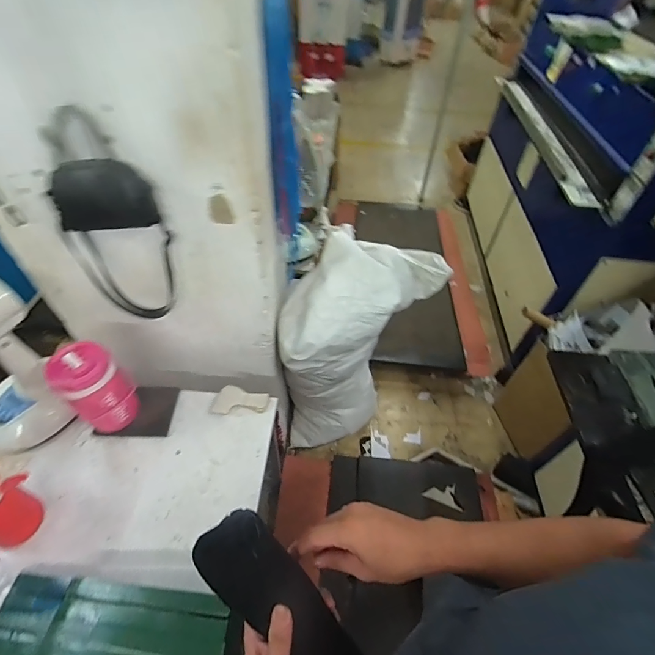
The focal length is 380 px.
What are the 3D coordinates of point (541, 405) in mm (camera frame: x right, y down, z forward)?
(899, 327, 1579)

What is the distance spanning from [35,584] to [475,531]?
93.2 centimetres

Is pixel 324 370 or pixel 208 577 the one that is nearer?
pixel 208 577

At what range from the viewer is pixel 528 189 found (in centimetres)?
203.9

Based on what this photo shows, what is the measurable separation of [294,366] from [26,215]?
30.16 inches

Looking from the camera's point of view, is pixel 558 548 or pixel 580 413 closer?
pixel 558 548

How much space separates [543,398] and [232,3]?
1.63m

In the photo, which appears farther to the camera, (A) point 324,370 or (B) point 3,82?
(A) point 324,370

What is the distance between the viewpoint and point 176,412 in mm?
1093

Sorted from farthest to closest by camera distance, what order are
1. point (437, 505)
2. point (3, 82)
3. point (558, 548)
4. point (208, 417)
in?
point (437, 505), point (208, 417), point (3, 82), point (558, 548)

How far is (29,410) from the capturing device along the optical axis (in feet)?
3.41

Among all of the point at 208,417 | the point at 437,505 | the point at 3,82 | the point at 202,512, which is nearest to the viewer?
the point at 3,82

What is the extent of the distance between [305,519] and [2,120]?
1.56 metres

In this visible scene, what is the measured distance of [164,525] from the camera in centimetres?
91.9

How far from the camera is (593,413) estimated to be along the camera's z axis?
2.715 feet

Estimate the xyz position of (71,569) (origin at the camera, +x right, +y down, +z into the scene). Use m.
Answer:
(-0.593, 0.559, 0.871)

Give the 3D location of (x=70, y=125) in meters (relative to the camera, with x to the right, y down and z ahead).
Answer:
(-0.478, -0.376, 0.700)

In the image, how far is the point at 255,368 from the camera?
4.111 feet

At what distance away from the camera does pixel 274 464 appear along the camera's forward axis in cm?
157.7

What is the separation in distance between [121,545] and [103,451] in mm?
239

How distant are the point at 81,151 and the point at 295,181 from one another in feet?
1.65

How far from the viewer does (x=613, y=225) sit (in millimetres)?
1398

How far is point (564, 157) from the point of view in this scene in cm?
164.4
